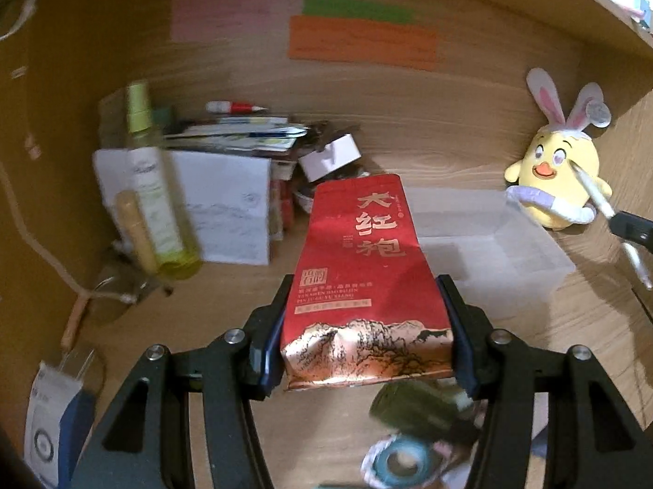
(1) Splitting the image with a vertical line between the yellow plush and the red pouch, is the red pouch in the left or right part?
Solution: Left
(2) For a loop over y counting down from height-1 in top-left-origin pixel coordinates, which is reached first, the red pouch or the dark green bottle @ (x=420, y=408)?
Solution: The dark green bottle
(3) Looking at this photo, which side of the yellow plush holds the dark green bottle @ (x=420, y=408), right or left?
Solution: Left
(4) If the picture were flipped upside down, would the yellow plush be above the dark green bottle @ (x=420, y=408)?
Solution: No
